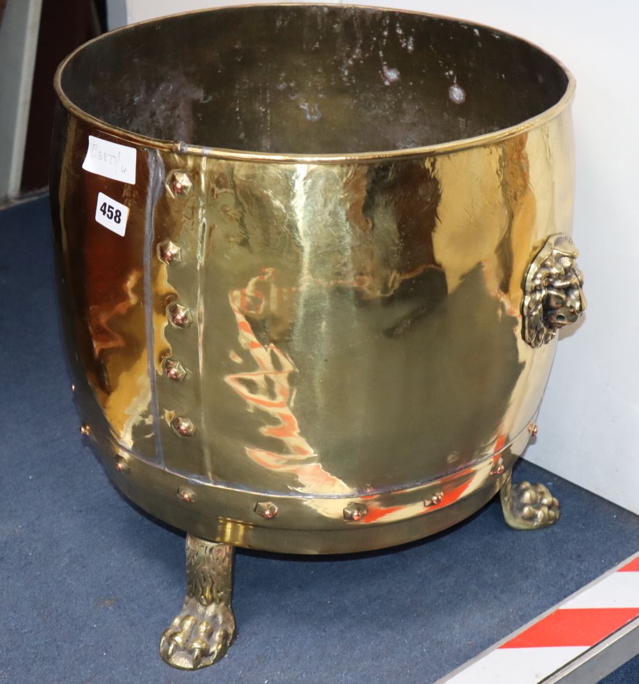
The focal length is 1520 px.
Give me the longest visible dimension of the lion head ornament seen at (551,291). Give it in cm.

About 8.9 cm.

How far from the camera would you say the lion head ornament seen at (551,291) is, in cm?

About 118.9 cm.

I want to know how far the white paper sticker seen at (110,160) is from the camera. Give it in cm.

About 112.7 cm.

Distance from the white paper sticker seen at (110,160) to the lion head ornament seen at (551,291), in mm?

About 355 mm.

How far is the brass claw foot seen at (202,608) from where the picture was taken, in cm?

About 128.2 cm.

